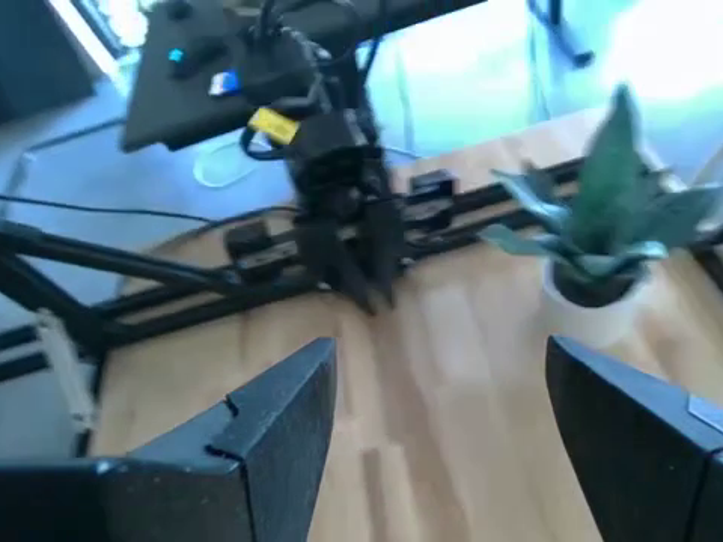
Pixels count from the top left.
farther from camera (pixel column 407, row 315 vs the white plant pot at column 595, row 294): pixel column 407, row 315
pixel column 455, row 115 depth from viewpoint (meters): 2.06
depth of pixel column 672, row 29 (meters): 2.11
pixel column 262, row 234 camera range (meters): 0.64
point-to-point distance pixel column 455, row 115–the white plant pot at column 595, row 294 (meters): 1.77
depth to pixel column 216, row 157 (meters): 2.12
